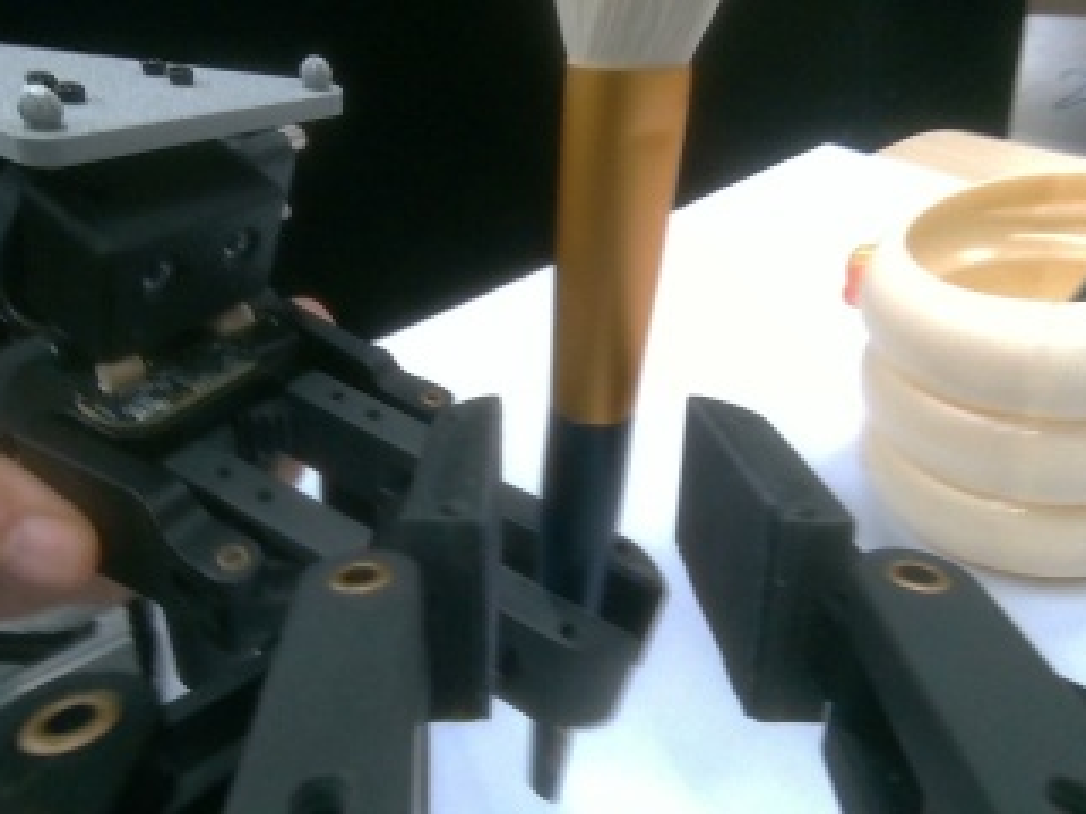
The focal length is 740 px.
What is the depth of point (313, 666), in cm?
6.0
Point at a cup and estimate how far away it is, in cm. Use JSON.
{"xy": [1057, 405], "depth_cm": 18.7}
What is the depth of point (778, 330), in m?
0.38
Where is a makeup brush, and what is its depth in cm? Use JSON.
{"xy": [612, 245], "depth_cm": 9.7}
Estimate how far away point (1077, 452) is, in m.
0.19
